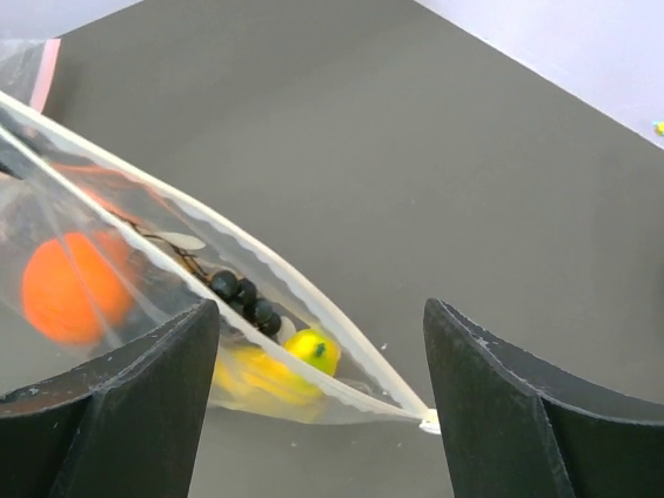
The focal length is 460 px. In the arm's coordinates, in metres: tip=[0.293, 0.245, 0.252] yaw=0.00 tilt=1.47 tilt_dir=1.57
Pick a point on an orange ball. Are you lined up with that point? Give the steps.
Orange ball: pixel (62, 285)
Spot straight below the gripper: (314, 451)
Error right in the picture ~ -0.157 m
Error up in the picture ~ 0.072 m
Picture right, in the arm's axes = (cos(yaw), sin(yaw)) = (cos(0.00), sin(0.00)) = (1.000, 0.000)
Picture up, in the arm's axes = (-sin(yaw), cos(yaw)) = (0.000, 1.000)
Move = error right * picture right + error up * picture up = -0.157 * (1.000, 0.000) + 0.072 * (0.000, 1.000) = (-0.157, 0.072) m
Goal = tip + move = (0.293, 0.245) + (-0.157, 0.072) = (0.136, 0.317) m
Distance to move = sqrt((-0.157)**2 + 0.072**2) = 0.173 m
Lined up (within 0.02 m)? 0.173 >= 0.02, so no
